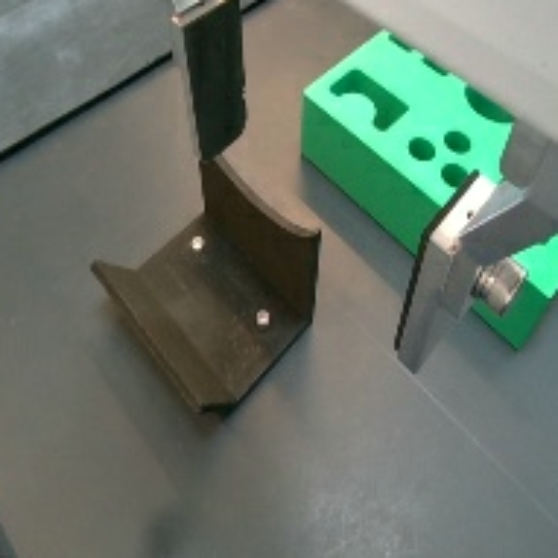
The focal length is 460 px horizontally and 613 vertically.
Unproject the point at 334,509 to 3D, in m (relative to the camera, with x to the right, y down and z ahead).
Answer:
(0.035, 0.108, 0.277)

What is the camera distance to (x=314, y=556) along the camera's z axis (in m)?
0.26

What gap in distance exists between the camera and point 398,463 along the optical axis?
0.956ft

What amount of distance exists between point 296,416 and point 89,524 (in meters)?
0.14

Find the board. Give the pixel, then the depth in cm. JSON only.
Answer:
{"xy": [416, 144], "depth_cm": 37.3}

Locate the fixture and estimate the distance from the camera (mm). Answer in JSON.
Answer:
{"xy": [214, 305], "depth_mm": 341}

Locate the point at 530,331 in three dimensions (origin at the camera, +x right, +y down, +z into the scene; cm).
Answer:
(17.9, 2.8, 31.9)

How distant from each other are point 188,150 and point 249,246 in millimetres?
125

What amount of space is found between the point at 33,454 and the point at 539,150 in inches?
12.24

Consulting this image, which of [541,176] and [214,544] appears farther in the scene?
[214,544]

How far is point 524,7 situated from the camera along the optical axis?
0.06 metres

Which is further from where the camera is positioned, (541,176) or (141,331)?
(141,331)

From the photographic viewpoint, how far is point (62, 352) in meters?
0.33

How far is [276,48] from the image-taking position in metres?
0.52

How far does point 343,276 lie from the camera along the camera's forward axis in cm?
36.5

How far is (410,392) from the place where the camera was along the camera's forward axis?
316mm

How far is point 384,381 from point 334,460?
0.192 ft

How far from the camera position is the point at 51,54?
44.1cm

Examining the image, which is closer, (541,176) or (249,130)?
(541,176)
